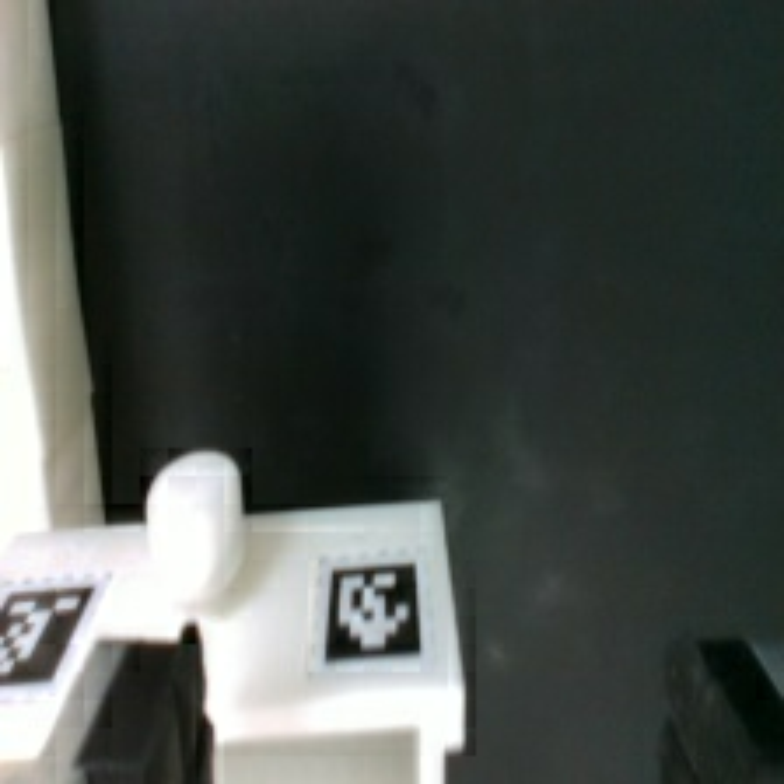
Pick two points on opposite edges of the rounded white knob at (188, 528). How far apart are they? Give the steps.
Physical size ≈ 2.0 cm
Edge pixels: (148, 528), (243, 528)
Apparent size = 243 - 148 = 95 px
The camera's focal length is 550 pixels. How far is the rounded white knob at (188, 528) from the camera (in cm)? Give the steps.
Depth = focal length * physical size / apparent size = 550 * 2.0 / 95 = 11.6 cm
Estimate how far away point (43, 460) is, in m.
0.165
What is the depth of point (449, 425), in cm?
19.6
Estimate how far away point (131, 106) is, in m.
0.171
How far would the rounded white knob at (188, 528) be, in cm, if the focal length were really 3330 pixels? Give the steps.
Depth = focal length * physical size / apparent size = 3330 * 2.0 / 95 = 70.1 cm
